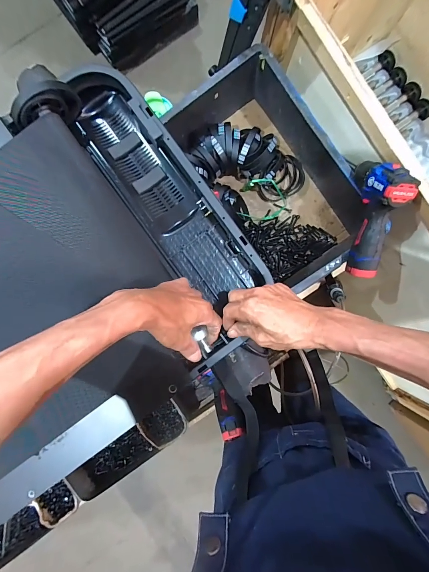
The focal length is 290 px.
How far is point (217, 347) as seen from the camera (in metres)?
0.43

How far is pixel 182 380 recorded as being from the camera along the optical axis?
429 millimetres

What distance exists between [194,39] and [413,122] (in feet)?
3.43

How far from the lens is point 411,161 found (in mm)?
499

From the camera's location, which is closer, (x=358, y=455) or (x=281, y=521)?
(x=281, y=521)

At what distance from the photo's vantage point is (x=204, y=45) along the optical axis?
1.36m

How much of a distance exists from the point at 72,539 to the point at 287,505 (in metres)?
1.56

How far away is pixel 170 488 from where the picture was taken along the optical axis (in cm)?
137.7

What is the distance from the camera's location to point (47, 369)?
0.833 ft

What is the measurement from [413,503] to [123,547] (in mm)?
1606

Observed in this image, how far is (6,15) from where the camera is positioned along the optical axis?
1.32m

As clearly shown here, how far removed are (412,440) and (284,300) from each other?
1395mm

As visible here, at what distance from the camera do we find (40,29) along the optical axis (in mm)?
1371

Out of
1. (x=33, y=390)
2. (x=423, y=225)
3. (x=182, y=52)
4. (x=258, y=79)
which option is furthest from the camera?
(x=182, y=52)

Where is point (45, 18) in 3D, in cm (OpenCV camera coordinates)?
(-79.7, -126.7, 135.4)

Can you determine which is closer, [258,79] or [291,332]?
[291,332]

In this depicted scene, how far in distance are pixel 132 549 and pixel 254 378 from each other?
4.667 ft

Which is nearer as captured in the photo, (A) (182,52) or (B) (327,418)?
(B) (327,418)

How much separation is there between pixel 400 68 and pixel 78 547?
2356 millimetres

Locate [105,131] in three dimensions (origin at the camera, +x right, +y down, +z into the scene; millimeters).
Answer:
(-179, -254, 471)

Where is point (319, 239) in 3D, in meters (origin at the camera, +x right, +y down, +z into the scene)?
(0.271, -0.121, 0.741)

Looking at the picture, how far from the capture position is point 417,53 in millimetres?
929

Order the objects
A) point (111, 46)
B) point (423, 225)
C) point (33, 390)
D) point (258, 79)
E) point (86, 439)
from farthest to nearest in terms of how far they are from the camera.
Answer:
point (111, 46) > point (258, 79) > point (423, 225) > point (86, 439) > point (33, 390)
